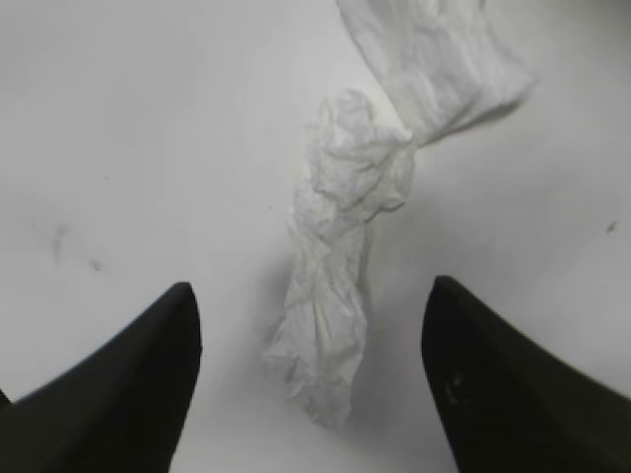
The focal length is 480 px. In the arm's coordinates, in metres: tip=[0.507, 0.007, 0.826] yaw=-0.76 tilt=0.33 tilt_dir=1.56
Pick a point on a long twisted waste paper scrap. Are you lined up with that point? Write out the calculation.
Long twisted waste paper scrap: at (339, 266)
Spot straight below the gripper: (336, 277)
Offset right in the image ≈ 0.001 m
Offset up in the image ≈ 0.004 m
Image right, in the arm's axes = (cos(yaw), sin(yaw)) = (cos(-0.76), sin(-0.76)) = (0.725, -0.689)
Image up, in the arm's axes = (-sin(yaw), cos(yaw)) = (0.689, 0.725)
Move = offset right × image right + offset up × image up = 0.001 × (0.725, -0.689) + 0.004 × (0.689, 0.725) = (0.003, 0.002) m
Target = tip + move = (0.507, 0.007) + (0.003, 0.002) = (0.510, 0.009) m
Distance to move = √(0.003² + 0.002²) = 0.004 m
Lined up (within 0.02 m)? 0.004 < 0.02, so yes
